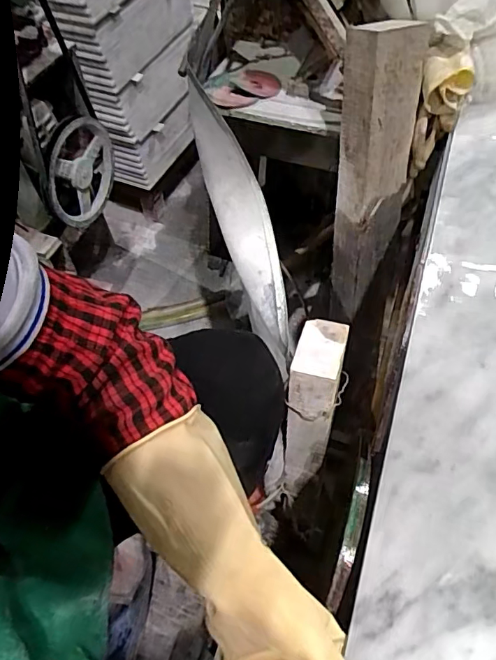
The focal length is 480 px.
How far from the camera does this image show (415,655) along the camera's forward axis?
13.46 inches

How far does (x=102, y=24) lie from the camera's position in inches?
41.56

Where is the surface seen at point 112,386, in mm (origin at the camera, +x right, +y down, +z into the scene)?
(-98, 41, 352)

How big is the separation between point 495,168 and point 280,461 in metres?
0.483

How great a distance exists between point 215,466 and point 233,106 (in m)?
0.654

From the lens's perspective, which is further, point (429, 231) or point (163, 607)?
point (163, 607)

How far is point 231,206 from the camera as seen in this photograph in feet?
2.479

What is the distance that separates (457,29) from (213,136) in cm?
37.3

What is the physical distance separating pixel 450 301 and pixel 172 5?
1.124m

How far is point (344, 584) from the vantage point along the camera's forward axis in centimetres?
39.9

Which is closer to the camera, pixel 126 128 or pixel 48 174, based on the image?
pixel 48 174

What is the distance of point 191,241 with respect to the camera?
1529mm

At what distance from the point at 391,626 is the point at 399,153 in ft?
1.998

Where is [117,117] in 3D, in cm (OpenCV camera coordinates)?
(-32.6, -52.9, 120.5)

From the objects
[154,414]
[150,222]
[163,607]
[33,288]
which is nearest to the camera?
[33,288]

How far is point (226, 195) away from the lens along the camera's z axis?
76.8cm

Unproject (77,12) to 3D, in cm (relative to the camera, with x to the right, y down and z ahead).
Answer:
(-35.7, -66.6, 101.4)

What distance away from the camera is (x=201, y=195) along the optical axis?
63.54 inches

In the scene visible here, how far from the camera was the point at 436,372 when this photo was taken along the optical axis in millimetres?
470

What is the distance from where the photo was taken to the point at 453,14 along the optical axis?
61.9cm

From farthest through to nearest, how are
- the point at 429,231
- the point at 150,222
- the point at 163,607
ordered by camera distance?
the point at 150,222 > the point at 163,607 > the point at 429,231

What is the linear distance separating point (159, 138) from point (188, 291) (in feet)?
1.427
